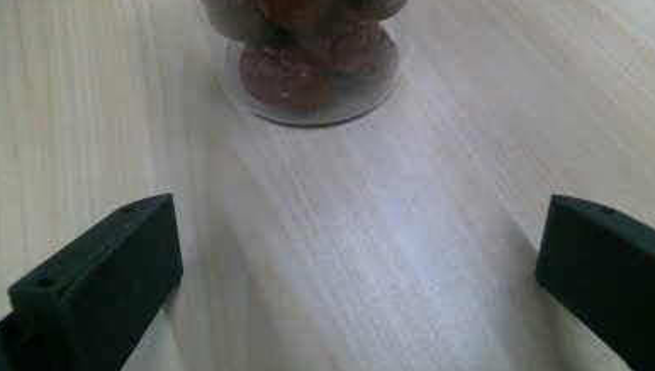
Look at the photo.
From the viewpoint of this photo, the surface at (233, 266) is 9.7 cm away.
From the viewpoint of this photo, the surface at (474, 36) is 13.6 cm away.
From the viewpoint of this photo, the surface at (360, 363) is 8.7 cm away.
From the viewpoint of this photo, the surface at (552, 168) is 11.1 cm away.
